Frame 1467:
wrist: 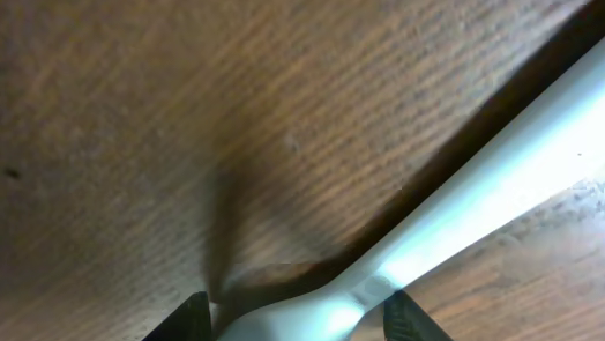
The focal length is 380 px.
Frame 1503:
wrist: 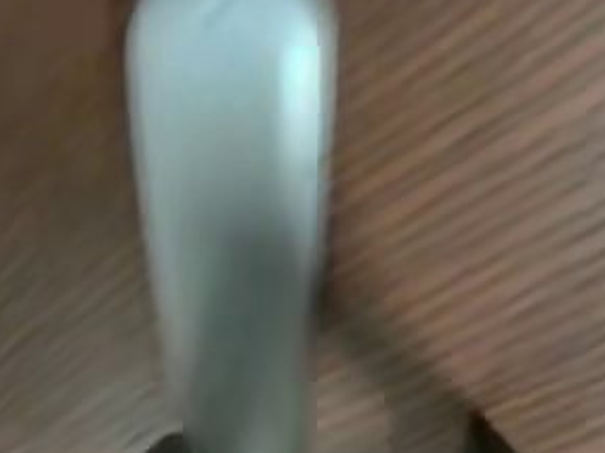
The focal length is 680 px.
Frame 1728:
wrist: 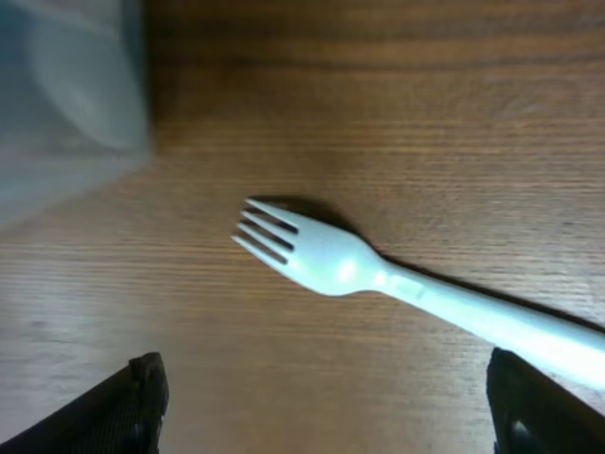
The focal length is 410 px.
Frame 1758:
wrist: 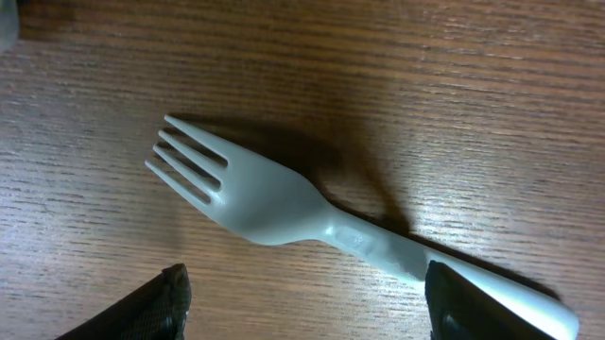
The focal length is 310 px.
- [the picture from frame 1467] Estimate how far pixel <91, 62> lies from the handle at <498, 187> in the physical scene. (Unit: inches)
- Just about 3.3 in.
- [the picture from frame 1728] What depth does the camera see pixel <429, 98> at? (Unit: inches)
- I'd say 5.5 in.
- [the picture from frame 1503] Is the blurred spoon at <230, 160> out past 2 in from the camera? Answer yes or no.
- yes
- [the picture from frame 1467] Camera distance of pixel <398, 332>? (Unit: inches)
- It's roughly 3.2 in from the lens.
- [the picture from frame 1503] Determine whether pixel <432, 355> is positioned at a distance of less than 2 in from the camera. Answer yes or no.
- no
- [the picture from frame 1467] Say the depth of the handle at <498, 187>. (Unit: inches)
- Approximately 3.0 in.
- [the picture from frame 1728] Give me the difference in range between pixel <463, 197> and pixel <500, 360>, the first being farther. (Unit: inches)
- 2.3 in behind.
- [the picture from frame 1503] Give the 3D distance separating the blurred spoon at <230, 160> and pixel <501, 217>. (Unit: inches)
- Straight line: 1.3 in.
